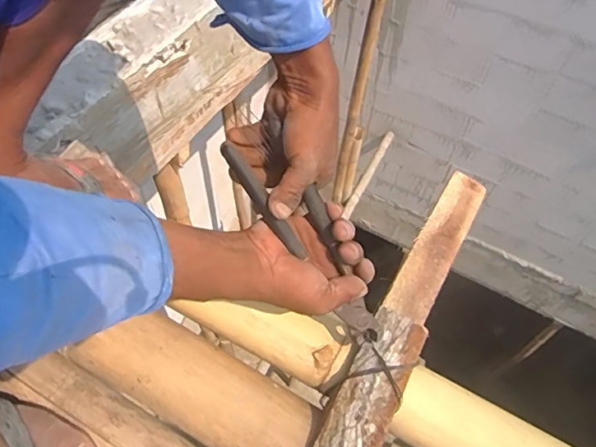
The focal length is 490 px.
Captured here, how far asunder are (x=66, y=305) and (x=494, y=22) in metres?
2.341

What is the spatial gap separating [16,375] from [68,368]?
44 millimetres

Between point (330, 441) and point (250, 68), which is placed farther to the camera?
point (250, 68)

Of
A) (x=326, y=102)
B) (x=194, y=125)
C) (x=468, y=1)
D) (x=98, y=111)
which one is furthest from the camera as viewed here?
(x=468, y=1)

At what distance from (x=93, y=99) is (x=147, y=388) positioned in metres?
0.471

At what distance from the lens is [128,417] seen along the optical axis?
0.460 m

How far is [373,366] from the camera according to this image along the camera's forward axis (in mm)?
461

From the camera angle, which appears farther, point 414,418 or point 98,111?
point 98,111

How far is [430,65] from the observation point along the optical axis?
2530 mm

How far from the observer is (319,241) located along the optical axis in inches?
17.97

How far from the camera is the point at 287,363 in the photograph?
0.501m

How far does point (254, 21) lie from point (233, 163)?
0.363 feet

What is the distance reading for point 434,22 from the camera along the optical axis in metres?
2.329

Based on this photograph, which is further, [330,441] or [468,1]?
[468,1]

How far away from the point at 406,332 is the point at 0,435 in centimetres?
36.0

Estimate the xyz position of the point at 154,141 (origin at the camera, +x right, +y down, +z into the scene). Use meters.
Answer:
(-0.264, -0.150, 0.902)

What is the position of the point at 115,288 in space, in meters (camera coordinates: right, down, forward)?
(-0.113, 0.040, 0.304)

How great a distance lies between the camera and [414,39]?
2453 millimetres

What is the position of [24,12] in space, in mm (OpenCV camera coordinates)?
(-216, -166, 387)

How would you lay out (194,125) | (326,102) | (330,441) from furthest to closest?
(194,125) > (330,441) > (326,102)

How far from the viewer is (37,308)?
0.854 feet

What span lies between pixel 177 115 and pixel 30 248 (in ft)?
2.313

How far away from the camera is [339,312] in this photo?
0.454 metres
